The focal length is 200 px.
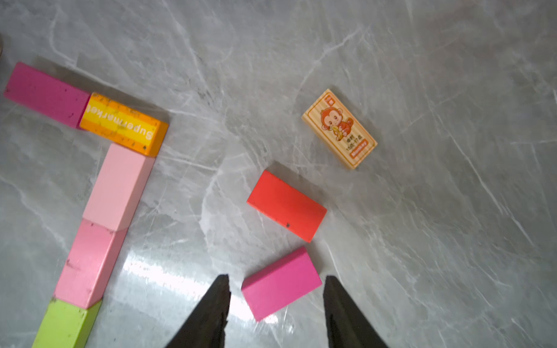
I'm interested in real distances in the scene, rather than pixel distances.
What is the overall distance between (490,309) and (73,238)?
0.373 metres

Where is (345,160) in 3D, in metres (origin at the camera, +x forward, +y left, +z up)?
(0.169, -0.055, 0.011)

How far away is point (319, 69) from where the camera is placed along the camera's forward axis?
0.597 ft

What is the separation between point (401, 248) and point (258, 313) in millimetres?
135

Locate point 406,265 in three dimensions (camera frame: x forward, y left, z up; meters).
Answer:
(0.185, -0.115, -0.077)

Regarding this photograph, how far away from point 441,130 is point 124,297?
0.310 m

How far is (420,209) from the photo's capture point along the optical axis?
186mm

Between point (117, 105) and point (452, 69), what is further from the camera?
point (452, 69)

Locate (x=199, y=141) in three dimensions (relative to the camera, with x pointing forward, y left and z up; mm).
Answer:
(177, 68, 27)

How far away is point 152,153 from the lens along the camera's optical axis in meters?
0.167

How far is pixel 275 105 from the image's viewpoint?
0.591 feet

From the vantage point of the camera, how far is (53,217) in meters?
0.171

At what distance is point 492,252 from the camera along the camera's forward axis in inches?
7.45

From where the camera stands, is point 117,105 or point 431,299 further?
point 431,299

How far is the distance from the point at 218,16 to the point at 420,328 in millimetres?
315

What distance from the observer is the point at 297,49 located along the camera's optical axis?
0.594 feet

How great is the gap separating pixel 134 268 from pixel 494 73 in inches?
14.24

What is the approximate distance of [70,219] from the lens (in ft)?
0.564

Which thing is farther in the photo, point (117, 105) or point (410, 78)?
point (410, 78)

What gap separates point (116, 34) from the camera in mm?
174

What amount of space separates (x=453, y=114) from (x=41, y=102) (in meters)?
0.346
